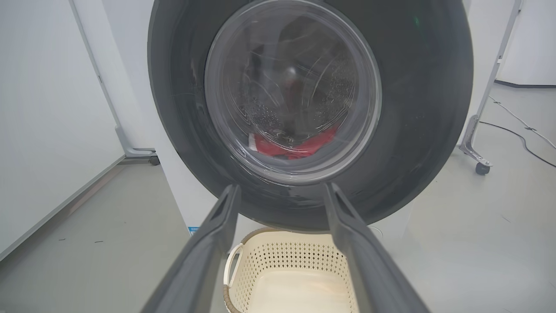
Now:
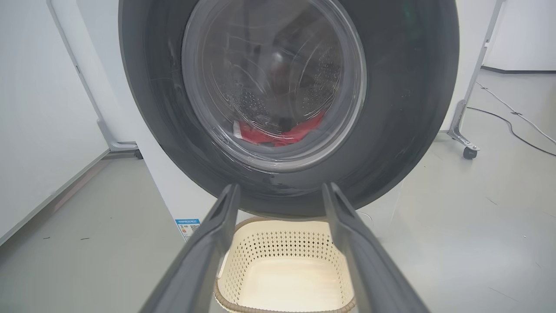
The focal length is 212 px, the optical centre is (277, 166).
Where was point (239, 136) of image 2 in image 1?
[255, 149]
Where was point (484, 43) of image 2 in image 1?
[496, 60]
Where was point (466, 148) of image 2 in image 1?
[479, 164]
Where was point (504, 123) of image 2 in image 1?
[518, 139]
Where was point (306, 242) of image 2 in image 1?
[315, 255]
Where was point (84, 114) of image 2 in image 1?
[103, 120]
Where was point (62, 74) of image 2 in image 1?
[85, 83]
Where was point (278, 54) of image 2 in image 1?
[292, 69]
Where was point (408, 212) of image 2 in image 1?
[419, 227]
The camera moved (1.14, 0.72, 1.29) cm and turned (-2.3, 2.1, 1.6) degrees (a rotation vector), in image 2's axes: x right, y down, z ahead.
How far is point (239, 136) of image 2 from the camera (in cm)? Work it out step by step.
Match in image 1: (255, 149)
Lens distortion: small
Without the rotation = (255, 149) rotated by (2.3, -2.1, -1.6) degrees = (246, 141)
Parallax in x = 246 - 239 = 7 px, too small to triangulate
Depth ~ 46.5 cm
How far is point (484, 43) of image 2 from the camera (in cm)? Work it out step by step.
Match in image 1: (496, 60)
Lens distortion: too large to triangulate
Depth ~ 79.5 cm
